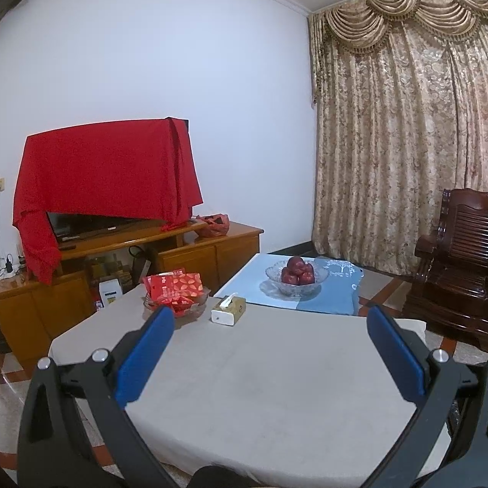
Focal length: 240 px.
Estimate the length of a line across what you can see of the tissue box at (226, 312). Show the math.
True size ~ 10.8 cm
Endpoints: (224, 325), (231, 296)
Size in pixels = sqrt((231 - 224)**2 + (325 - 296)**2) = 30 px
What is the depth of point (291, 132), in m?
2.460
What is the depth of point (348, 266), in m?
1.284
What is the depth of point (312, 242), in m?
3.060
